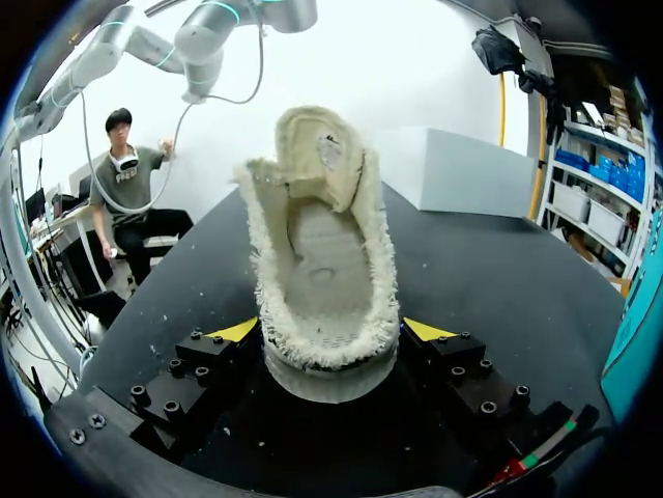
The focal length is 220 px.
**Report the depth value at the surface at (308,61). I need it in millimetres. A rough figure will do.**
Somewhere near 1099 millimetres.

**depth of the surface at (229,251)
I need it in millimetres. A rough figure will do.**
Approximately 218 millimetres.

**Estimate depth: the surface at (485,123). I need it in millimetres. A rough figure will do.**
Its depth is about 1313 millimetres.

**Depth-wise, which is further back, the surface at (230,198) or the surface at (294,371)?**
That's the surface at (230,198).

**At what distance from the camera does the surface at (424,269) appear (millimetres)? A rough figure will do.**
Somewhere near 194 millimetres.

**Report the depth value at the surface at (265,73). I need it in millimetres. A rough figure will do.**
I'd estimate 1105 millimetres.

**Could you tell me how far apart the surface at (485,123) and the surface at (265,73) really are (millimetres)? A rough figure will do.**
I get 1779 millimetres.

